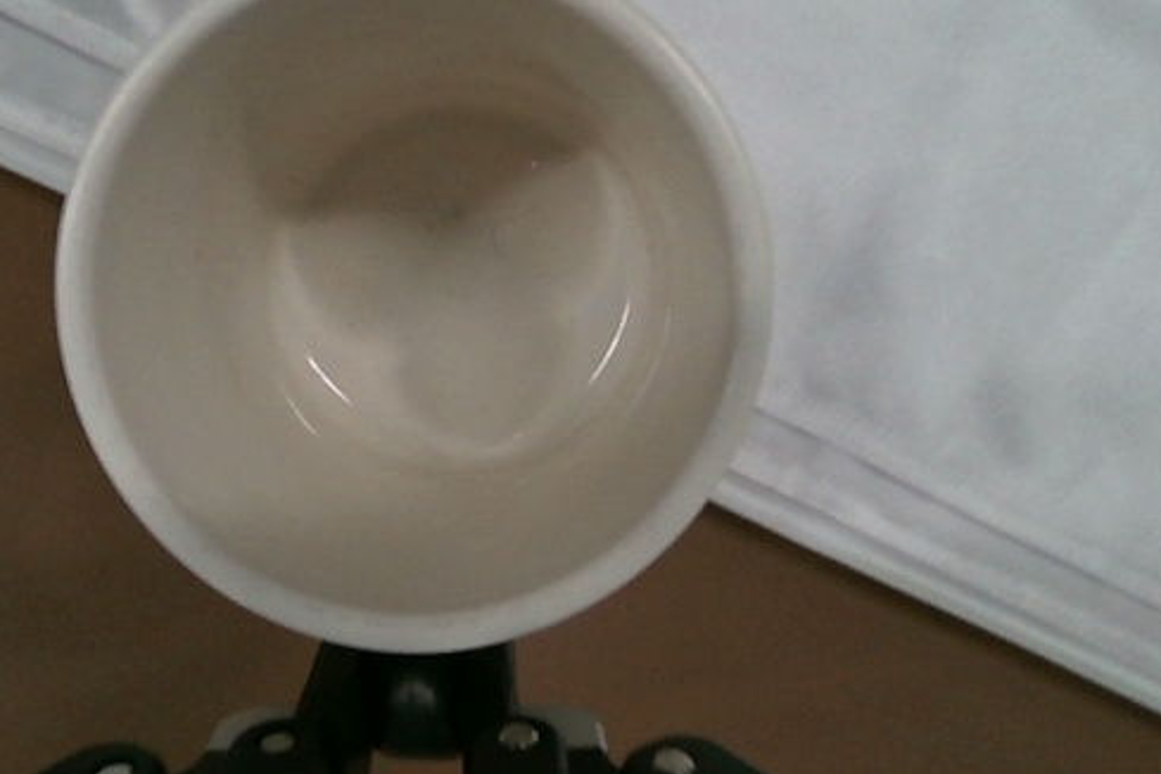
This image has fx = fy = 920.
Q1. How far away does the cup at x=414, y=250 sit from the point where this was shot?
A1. The cup at x=414, y=250 sits about 0.185 metres away.

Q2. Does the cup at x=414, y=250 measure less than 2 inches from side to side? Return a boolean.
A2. False

